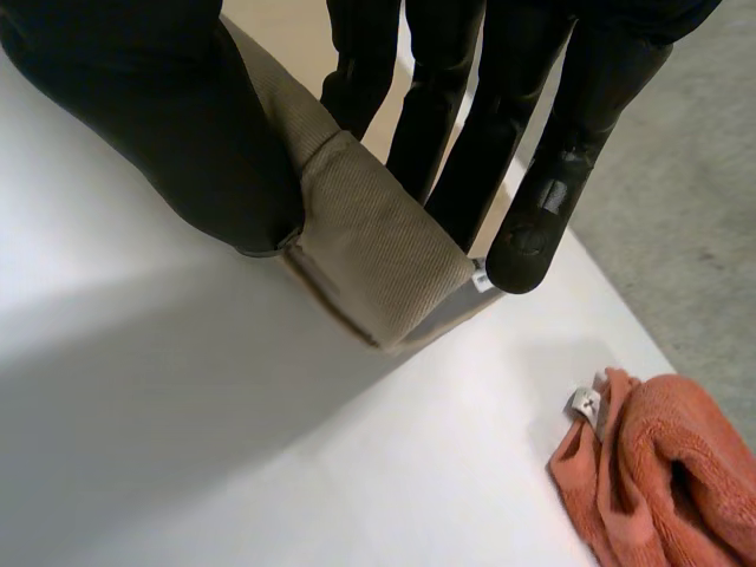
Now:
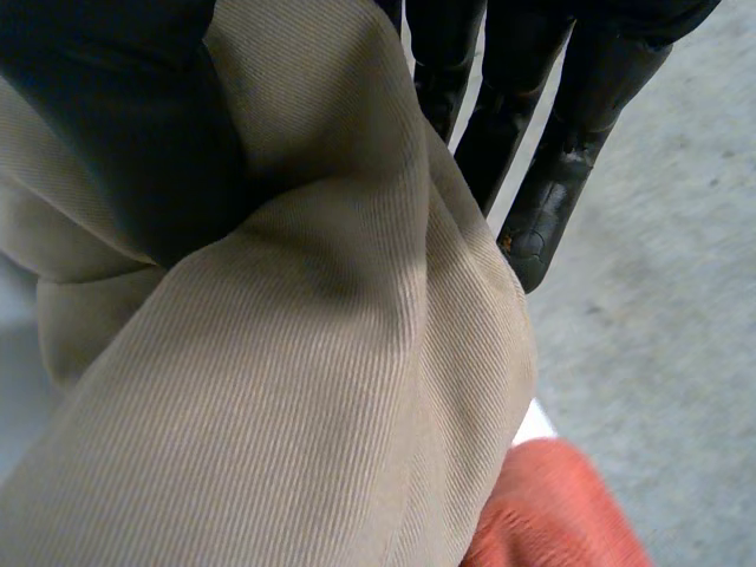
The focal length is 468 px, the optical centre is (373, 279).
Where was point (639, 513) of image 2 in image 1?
[754, 429]
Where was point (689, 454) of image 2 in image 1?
out of view
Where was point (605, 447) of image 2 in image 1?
[719, 375]
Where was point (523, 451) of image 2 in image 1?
[654, 386]
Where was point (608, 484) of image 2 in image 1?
[723, 406]
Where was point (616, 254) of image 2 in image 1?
[727, 205]
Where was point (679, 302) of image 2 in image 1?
out of view
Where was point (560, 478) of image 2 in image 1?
[682, 405]
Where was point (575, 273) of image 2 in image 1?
[686, 225]
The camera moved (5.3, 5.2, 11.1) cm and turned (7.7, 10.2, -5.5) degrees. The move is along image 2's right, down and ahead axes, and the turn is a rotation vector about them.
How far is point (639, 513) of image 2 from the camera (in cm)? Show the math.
In image 1: (754, 429)
Lens distortion: small
Corrected for the turn = (754, 429) rotated by (-7.7, -10.2, 5.5) degrees = (631, 510)
Disparity in x = 631 - 639 = -8 px, too small to triangulate
Depth by eye ≈ 49.3 cm
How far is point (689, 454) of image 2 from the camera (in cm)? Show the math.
In image 1: out of view, so can't triangulate
Depth by eye ≈ 47.0 cm
